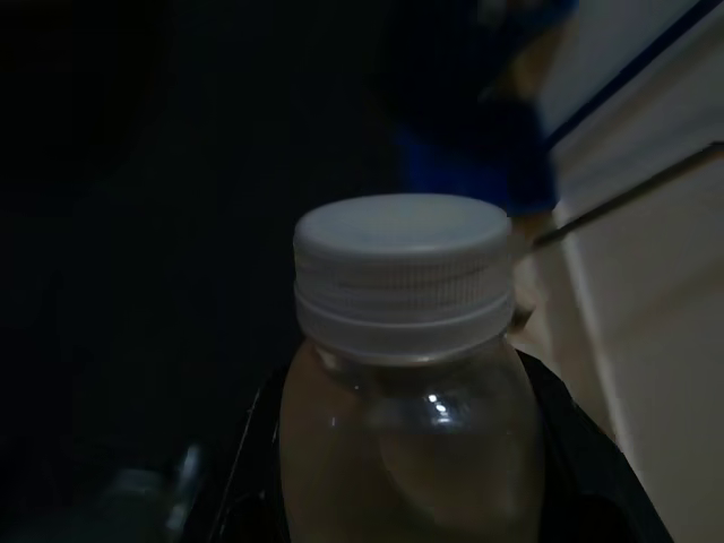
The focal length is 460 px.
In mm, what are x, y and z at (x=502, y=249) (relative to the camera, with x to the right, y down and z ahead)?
(20, -2, 66)

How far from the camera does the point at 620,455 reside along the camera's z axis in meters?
0.068

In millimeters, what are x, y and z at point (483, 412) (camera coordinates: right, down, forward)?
(17, 21, 65)

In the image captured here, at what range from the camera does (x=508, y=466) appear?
0.217 feet

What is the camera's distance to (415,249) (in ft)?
0.198

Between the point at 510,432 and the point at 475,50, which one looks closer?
the point at 510,432

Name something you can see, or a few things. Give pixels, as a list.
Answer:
- clear white-capped plastic bottle [401, 385]

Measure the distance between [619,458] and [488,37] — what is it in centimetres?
100.1

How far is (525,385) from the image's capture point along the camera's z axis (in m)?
0.072

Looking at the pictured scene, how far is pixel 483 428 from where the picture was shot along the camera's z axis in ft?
0.212

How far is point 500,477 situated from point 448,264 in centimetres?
3.2

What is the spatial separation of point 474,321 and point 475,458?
19mm

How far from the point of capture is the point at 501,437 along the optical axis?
0.066 m

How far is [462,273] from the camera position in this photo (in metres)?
0.062

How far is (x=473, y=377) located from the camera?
0.216 feet

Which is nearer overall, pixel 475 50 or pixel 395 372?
pixel 395 372
